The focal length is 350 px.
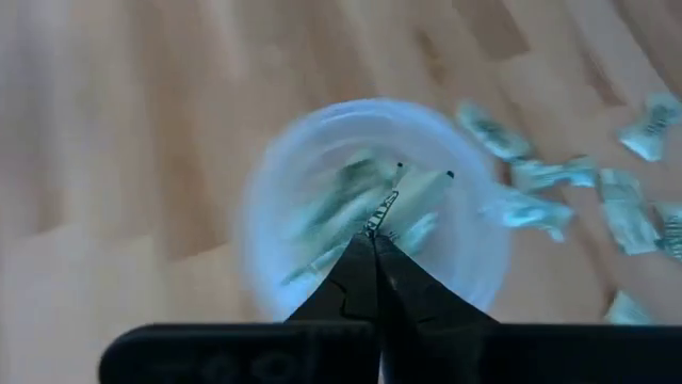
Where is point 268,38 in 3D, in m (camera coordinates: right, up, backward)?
(-0.058, 0.119, -0.262)

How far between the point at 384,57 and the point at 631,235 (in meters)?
0.211

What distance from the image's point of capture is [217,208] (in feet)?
0.729

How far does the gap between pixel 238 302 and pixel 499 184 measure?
186 mm

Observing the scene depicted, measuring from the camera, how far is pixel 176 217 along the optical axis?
219mm

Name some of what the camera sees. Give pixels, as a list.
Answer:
- clear cup [368,208]

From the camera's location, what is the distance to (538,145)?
0.248 meters

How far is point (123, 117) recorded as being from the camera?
23.7cm

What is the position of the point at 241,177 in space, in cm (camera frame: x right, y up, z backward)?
(-6.8, 1.2, -22.9)

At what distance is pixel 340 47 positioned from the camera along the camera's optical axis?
0.865 ft

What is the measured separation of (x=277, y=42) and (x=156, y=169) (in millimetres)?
128

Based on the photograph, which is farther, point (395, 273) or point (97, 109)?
point (97, 109)

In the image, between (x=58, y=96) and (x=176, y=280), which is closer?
(x=176, y=280)

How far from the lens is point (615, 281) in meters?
0.222

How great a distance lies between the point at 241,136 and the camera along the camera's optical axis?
0.238m

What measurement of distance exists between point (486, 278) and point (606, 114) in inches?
6.41

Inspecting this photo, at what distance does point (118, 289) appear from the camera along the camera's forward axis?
204 millimetres

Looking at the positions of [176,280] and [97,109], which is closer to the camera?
[176,280]
